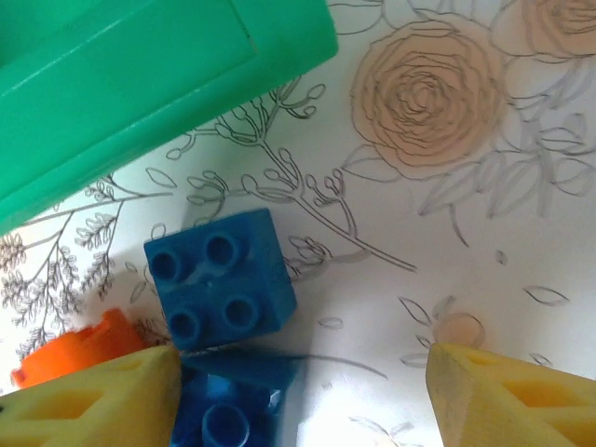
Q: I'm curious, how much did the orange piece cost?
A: I can't tell its price from the photo.
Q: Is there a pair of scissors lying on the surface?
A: No, there are no scissors in view.
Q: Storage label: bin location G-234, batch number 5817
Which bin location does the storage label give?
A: G-234
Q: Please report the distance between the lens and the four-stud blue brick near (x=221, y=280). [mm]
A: 93
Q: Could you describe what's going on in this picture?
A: Colourful plastic objects, including blue toy bricks and something orange, sit on a white surface decorated with line-drawn leaves, branches and peach-coloured flowers. A large green plastic object fills the upper left corner. Two yellow gripper fingers reach in from the bottom edge.
